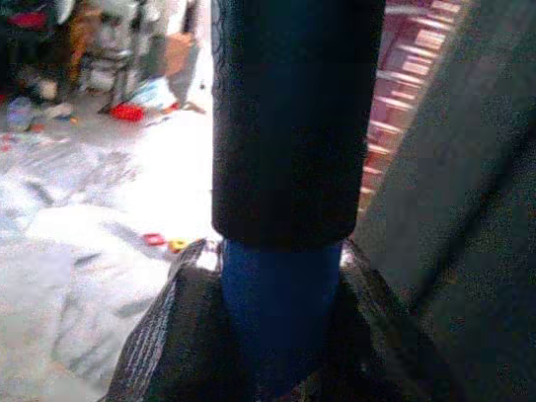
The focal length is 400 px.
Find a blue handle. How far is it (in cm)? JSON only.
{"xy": [279, 306], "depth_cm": 6.2}
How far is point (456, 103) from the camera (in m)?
0.30
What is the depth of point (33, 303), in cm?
102.0
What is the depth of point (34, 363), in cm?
88.4
